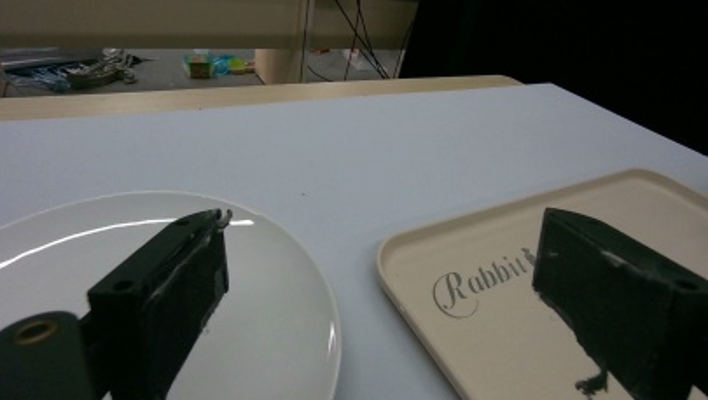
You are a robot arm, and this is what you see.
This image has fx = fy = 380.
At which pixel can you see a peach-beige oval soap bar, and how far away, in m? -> I can't find the peach-beige oval soap bar in this picture.
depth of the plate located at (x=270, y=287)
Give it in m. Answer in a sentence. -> The plate located at (x=270, y=287) lies at roughly 0.222 meters from the camera.
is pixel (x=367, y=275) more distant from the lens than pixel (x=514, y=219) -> Nope
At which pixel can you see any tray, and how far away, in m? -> (x=471, y=324), 0.224 meters
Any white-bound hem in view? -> Nope
